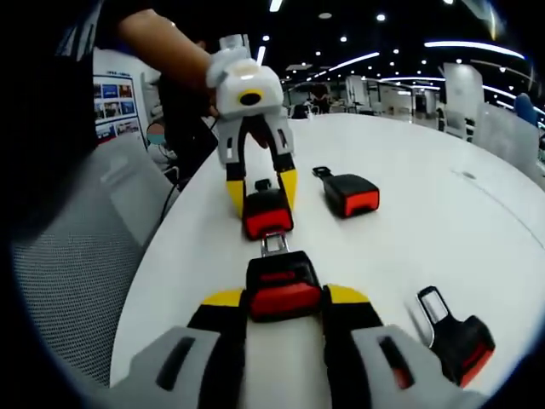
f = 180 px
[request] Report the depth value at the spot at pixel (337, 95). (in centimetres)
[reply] Roughly 510.8 centimetres.
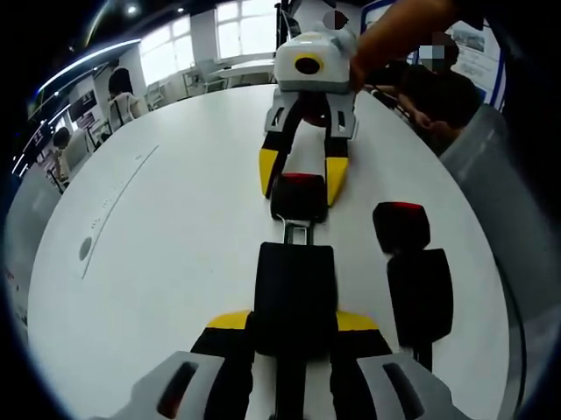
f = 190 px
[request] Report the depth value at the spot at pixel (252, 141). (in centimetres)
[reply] Roughly 26.4 centimetres.
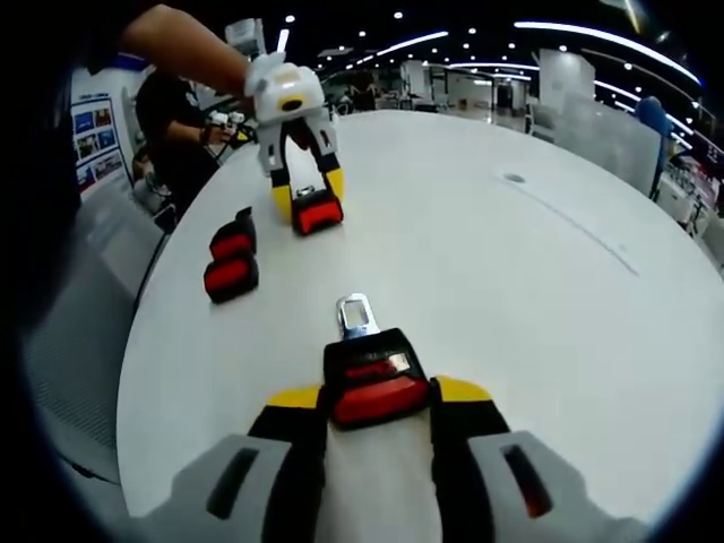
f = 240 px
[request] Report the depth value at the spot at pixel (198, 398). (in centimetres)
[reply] Roughly 12.3 centimetres.
